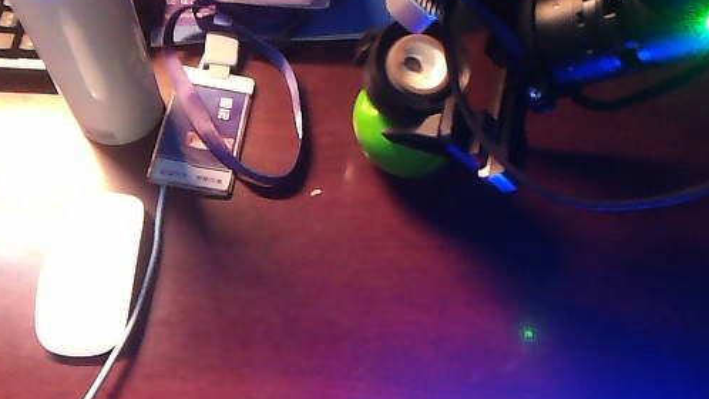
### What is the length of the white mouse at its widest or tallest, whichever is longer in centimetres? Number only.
11

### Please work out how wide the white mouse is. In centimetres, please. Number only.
6

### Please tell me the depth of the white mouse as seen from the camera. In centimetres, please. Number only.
42

